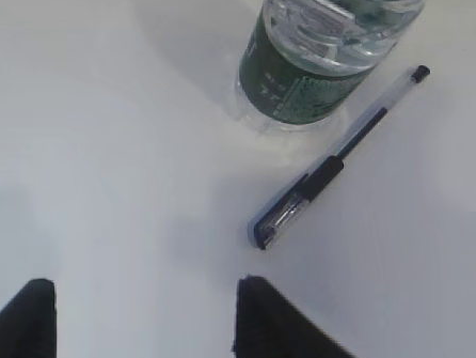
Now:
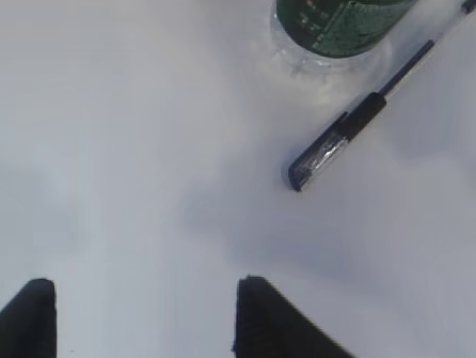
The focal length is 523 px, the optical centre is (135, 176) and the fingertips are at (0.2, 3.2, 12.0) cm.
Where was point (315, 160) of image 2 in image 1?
[278, 219]
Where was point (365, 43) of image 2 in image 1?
[321, 112]
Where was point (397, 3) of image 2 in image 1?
[347, 79]
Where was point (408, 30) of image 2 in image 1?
[363, 98]
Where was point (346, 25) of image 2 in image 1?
[302, 96]
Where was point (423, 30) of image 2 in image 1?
[376, 98]
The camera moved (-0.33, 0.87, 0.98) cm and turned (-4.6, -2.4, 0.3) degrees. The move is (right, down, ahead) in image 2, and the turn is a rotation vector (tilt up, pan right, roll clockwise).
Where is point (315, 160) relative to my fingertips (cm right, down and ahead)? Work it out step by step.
Same point in image 1: (278, 219)
Lens distortion: small
Without the rotation = (278, 219) rotated by (4.6, 2.4, -0.3) degrees = (301, 176)
Parallax in y = 176 - 160 = 16 px
Pixels from centre = 176 - 176 = 0 px
Depth = (focal length · move down - pixels from centre · move ahead) / parallax = (523 · 0.87 - 0 · 0.98) / 16 = (455.01 - 0) / 16 = 455.01 / 16 = 28.4 cm
Right of the camera = (x - centre x) · depth / focal length = (315 - 135) · 28.4 / 523 = 9.8 cm
Down from the camera = (y - centre y) · depth / focal length = (160 - 176) · 28.4 / 523 = -0.9 cm
Offset = (right, down, depth) - fingertips = (9.8, -0.9, 28.4) - (0.2, 3.2, 12.0) = (9.6, -4.1, 16.4) cm
Between the fingers? no
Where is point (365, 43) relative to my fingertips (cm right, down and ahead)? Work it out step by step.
Same point in image 1: (321, 112)
Lens distortion: small
Without the rotation = (321, 112) rotated by (4.6, 2.4, -0.3) degrees = (348, 66)
Parallax in y = 66 - 43 = 23 px
Pixels from centre = 66 - 176 = -110 px
Depth = (focal length · move down - pixels from centre · move ahead) / parallax = (523 · 0.87 - (-110) · 0.98) / 23 = (455.01 - (-107.8)) / 23 = 562.81 / 23 = 24.5 cm
Right of the camera ≈ 10.6 cm
Down from the camera ≈ -6.2 cm
Offset = (right, down, depth) - fingertips = (10.6, -6.2, 24.5) - (0.2, 3.2, 12.0) = (10.4, -9.4, 12.5) cm
Between the fingers? no
